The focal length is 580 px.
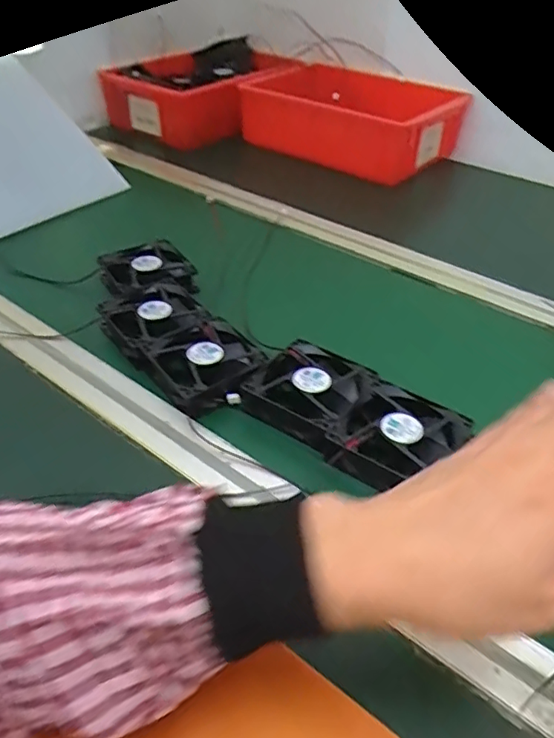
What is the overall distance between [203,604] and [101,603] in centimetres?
3.8

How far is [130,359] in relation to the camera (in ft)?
1.64

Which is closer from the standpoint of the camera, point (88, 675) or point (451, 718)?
point (88, 675)

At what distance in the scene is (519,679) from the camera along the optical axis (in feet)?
0.99

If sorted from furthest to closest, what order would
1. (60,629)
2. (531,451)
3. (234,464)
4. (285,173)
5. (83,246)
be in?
(285,173) > (83,246) > (234,464) > (531,451) > (60,629)

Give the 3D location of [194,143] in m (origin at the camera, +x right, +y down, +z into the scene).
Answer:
(-0.125, -0.342, 0.876)

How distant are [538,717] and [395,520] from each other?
0.477 feet

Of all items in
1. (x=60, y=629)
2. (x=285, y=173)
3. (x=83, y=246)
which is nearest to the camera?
(x=60, y=629)

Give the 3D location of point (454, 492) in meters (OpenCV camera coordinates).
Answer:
(0.074, 0.052, 0.241)

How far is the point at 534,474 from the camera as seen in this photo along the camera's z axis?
0.23 m

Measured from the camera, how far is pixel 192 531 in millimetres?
234

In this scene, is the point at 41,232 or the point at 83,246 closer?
the point at 41,232

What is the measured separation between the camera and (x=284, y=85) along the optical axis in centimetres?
87.2

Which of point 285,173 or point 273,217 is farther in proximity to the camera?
point 285,173

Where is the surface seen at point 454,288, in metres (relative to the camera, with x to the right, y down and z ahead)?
(0.184, -0.084, 0.599)

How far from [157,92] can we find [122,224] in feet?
0.63

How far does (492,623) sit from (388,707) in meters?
0.17

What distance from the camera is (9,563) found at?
0.23 metres

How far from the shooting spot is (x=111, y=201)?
75.6 centimetres

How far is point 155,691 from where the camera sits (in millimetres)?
229

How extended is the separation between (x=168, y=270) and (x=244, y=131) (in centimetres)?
38.9

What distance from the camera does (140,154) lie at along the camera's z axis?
890mm

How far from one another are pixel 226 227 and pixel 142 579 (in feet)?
1.64
